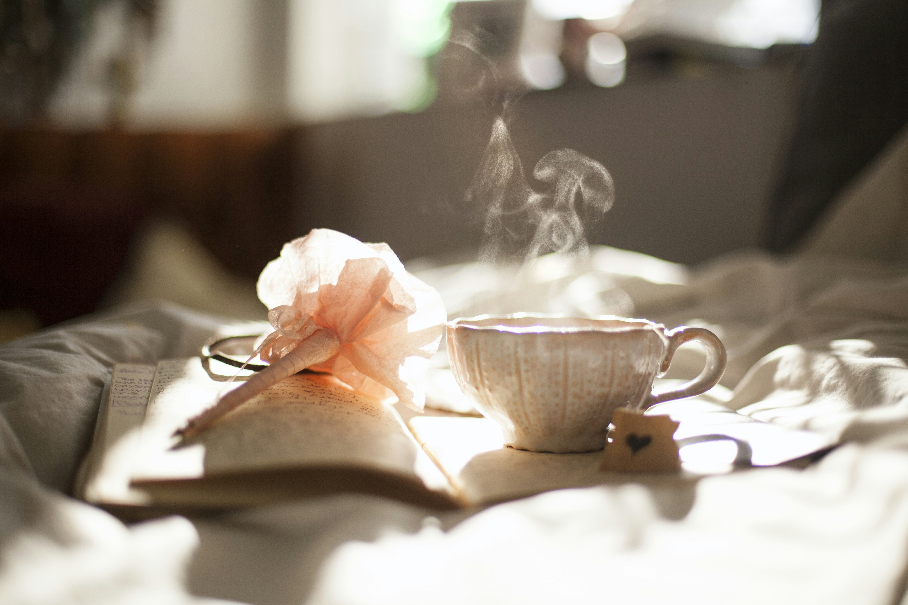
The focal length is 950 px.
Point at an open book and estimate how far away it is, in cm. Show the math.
Location: (343, 444)
Opposite edges: (93, 444), (828, 444)
Size in pixels = 828 - 93 = 735 px
Actual size ~ 29.7 cm
Distance = focal length * actual size / size in pixels = 950 * 29.7 / 735 = 38.4 cm
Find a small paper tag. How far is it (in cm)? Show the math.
Location: (641, 443)
Opposite edges: (606, 444), (676, 443)
Size in pixels = sqrt((676 - 606)**2 + (444 - 443)**2) = 70 px
Actual size ~ 2.9 cm
Distance = focal length * actual size / size in pixels = 950 * 2.9 / 70 = 39.4 cm
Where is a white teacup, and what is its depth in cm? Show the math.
Location: (567, 373)
Opposite edges: (456, 375), (723, 367)
Size in pixels = sqrt((723 - 456)**2 + (375 - 367)**2) = 267 px
Actual size ~ 11.8 cm
Distance = focal length * actual size / size in pixels = 950 * 11.8 / 267 = 42.0 cm
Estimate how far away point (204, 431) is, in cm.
38.8
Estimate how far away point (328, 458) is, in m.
0.36
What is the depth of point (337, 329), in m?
0.47
